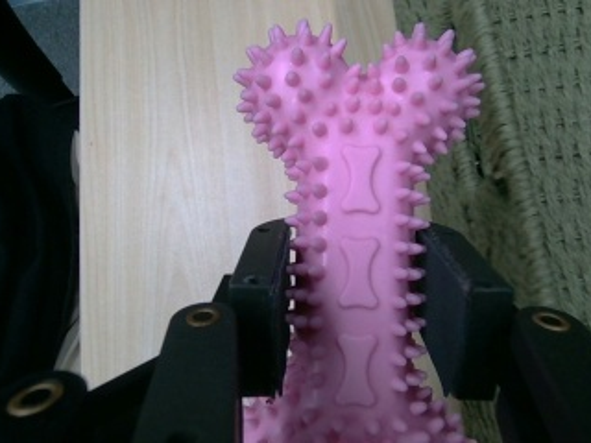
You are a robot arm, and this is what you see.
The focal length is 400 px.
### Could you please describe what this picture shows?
A black gripper is holding a pink, spiky bone-shaped toy above a pale wooden surface, with a greenish woven item on the right and dark fabric on the left.

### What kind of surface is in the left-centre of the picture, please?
A light wood-grain surface.

### Range to the spot at pixel (510, 148)?
Roughly 24 centimeters.

### Tell me how far it is between the spot at pixel (510, 148) and the spot at pixel (126, 154).
Around 26 centimeters, point to point.

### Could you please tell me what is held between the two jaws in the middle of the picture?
It is a pink bone-shaped toy covered in spikes.

### Measure how far the spot at pixel (233, 100) and the spot at pixel (362, 209) are from each other.
roughly 23 centimeters

### Estimate the true distance between the spot at pixel (327, 368) and the toy seen at (359, 194).
About 3 centimeters.

